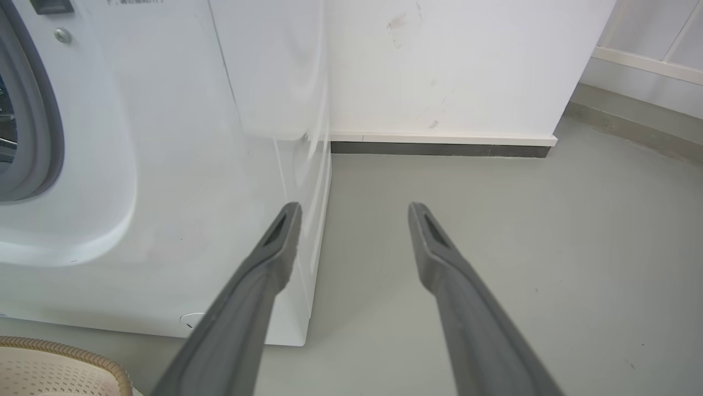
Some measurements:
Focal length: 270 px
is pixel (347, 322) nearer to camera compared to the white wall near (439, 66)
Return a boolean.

True

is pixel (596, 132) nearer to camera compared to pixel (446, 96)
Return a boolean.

False

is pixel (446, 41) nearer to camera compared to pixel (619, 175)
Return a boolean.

True

